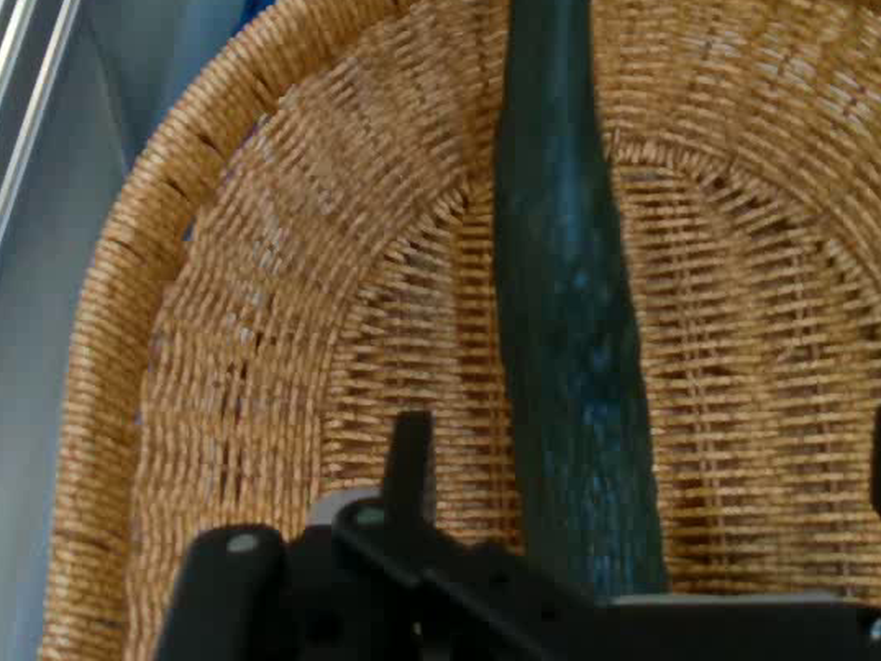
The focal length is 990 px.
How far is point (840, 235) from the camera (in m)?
0.29
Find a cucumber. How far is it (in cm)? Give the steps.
Location: (570, 284)
Edges: (494, 247), (619, 231)
Span in pixels = √((619 − 494)² + (247 − 231)²) = 126 px
Real span ≈ 3.2 cm
Depth = focal length × real span / span in pixels = 990 × 3.2 / 126 = 25.1 cm
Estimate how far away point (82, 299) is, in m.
0.25
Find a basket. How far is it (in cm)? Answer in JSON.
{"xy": [251, 364], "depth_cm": 28.6}
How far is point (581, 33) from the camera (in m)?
0.25
